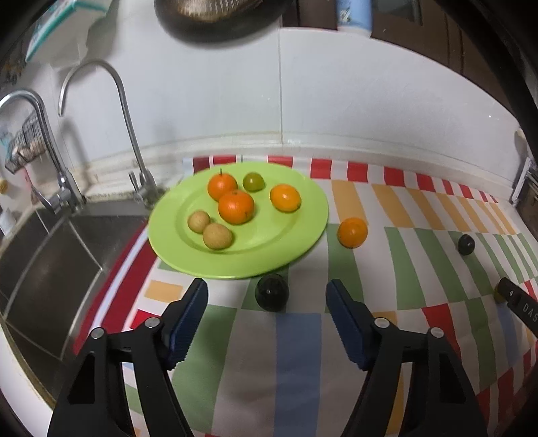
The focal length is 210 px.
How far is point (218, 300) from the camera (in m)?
0.167
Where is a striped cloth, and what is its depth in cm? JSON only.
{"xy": [256, 372], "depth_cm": 12.0}
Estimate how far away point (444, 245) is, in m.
0.195
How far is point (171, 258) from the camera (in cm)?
18.1
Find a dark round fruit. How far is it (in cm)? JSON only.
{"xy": [271, 294], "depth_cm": 14.9}
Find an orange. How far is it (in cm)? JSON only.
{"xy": [236, 205], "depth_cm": 21.6}
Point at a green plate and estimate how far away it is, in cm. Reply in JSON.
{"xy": [275, 237], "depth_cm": 21.3}
